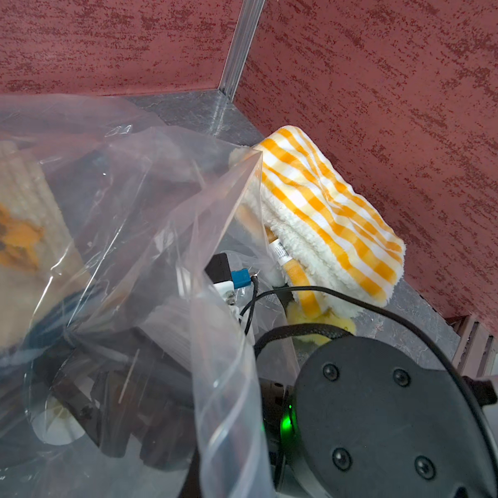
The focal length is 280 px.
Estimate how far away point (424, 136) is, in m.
0.490
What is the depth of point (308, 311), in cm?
34.4
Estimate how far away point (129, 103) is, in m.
0.538
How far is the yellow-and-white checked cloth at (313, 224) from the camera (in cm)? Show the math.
True size ≈ 21.6 cm
Edge pixels: (262, 169), (386, 303)
Size in pixels = √((386 - 262)² + (303 - 169)²) = 183 px
Depth = focal length × true size / size in pixels = 280 × 21.6 / 183 = 33.0 cm
